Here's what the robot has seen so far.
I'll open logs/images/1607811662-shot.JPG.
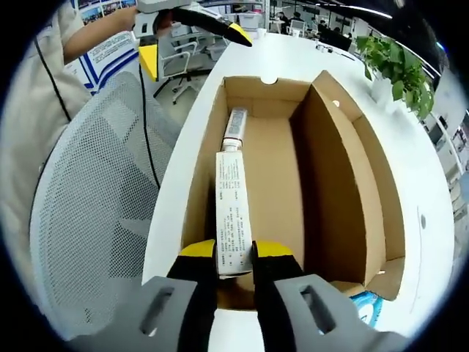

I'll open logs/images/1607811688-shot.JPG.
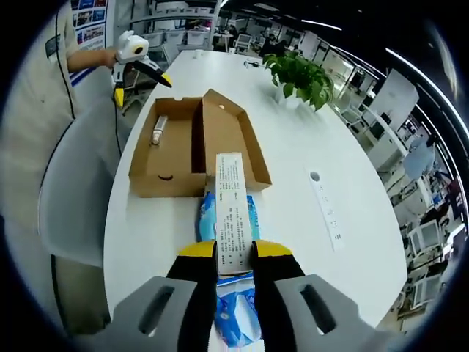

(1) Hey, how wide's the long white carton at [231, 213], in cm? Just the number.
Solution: 3
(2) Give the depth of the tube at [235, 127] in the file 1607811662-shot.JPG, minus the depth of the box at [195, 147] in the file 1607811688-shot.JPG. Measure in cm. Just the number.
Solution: -19
